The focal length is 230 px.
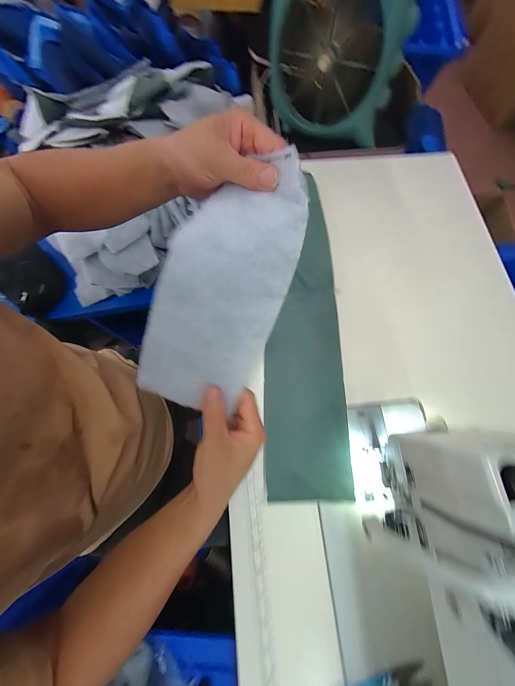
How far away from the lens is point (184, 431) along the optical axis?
576 mm

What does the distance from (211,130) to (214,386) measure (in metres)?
0.242

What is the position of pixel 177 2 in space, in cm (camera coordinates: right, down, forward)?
(-26.0, -110.7, 75.2)

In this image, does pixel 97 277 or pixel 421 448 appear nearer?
pixel 421 448

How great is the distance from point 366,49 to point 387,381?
60.7cm

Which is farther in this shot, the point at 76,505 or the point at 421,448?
the point at 76,505

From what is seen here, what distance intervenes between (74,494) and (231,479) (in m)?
0.188

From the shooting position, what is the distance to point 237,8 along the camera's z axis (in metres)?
0.730

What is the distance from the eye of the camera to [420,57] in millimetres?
907

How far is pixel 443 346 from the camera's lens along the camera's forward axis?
17.69 inches

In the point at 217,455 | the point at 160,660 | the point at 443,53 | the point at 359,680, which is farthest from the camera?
the point at 443,53

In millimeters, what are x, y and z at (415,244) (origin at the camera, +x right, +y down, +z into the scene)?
(330, -207, 484)

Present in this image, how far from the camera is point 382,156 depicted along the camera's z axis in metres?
0.510

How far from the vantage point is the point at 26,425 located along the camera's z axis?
0.229m

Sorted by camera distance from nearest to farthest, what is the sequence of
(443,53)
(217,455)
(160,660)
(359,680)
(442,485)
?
(442,485) → (217,455) → (359,680) → (160,660) → (443,53)

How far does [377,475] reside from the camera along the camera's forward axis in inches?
12.59

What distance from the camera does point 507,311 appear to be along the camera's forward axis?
388 mm

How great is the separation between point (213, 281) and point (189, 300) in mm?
30

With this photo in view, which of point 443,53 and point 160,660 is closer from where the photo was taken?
point 160,660

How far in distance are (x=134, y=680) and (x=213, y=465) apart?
21.75 inches

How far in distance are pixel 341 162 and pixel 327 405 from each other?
498mm

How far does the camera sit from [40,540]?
0.220 meters

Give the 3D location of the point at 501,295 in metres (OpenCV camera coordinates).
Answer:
(0.417, -0.081, 0.396)
